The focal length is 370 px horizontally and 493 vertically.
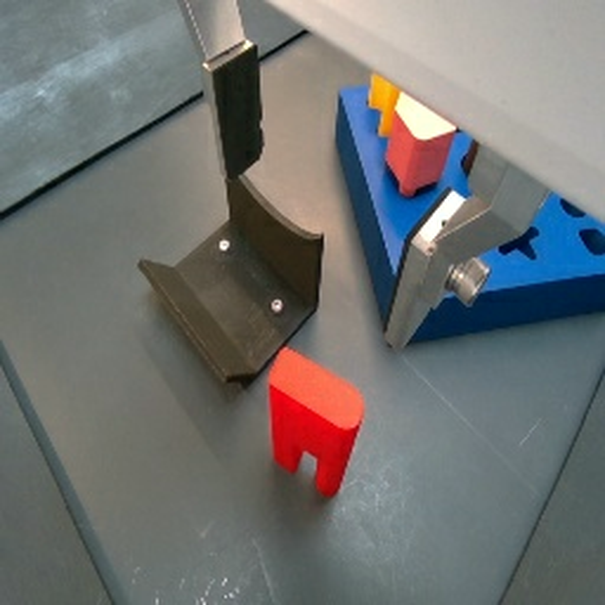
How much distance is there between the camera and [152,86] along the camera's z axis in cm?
45.5

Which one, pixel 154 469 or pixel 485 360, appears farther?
pixel 485 360

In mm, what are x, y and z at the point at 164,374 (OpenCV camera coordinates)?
(-111, 46, 311)

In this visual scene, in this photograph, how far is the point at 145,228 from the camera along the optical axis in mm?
384

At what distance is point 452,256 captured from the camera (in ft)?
0.34

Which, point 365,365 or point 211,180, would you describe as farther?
point 211,180

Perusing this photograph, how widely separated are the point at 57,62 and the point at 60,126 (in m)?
0.05

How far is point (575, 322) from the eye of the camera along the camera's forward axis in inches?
13.41

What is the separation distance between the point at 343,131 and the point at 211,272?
0.19m

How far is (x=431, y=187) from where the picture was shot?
1.127 feet

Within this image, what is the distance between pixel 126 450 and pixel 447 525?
0.795 feet

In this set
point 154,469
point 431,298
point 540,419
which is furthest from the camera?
point 540,419

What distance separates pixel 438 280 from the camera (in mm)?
112

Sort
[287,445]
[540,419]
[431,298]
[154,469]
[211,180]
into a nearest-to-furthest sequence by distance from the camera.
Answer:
[431,298] → [287,445] → [154,469] → [540,419] → [211,180]

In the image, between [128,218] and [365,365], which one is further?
[128,218]

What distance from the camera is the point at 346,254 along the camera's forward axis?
14.67 inches

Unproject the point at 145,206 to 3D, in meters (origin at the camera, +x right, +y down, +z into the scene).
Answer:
(-0.162, -0.078, 0.397)

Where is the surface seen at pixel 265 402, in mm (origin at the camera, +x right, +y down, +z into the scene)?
(-24, 62, 301)

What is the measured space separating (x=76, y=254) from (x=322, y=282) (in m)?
0.25

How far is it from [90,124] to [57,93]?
0.124ft

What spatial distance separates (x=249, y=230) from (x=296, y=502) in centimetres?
19.2

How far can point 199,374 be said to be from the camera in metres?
0.31

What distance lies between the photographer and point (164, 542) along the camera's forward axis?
0.25 m
